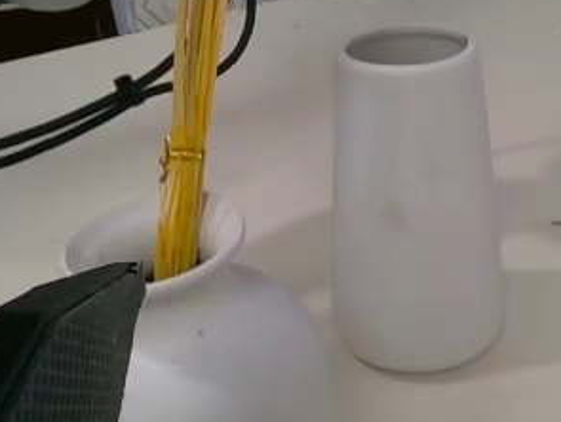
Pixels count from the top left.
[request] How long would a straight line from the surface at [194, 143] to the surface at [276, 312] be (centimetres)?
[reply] 5 centimetres
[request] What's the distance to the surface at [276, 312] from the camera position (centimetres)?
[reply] 19 centimetres
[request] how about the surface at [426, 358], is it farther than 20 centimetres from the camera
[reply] yes
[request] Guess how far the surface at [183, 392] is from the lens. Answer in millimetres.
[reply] 177 millimetres
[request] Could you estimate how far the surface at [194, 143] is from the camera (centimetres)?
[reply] 19 centimetres
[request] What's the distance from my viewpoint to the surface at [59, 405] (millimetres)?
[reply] 76 millimetres
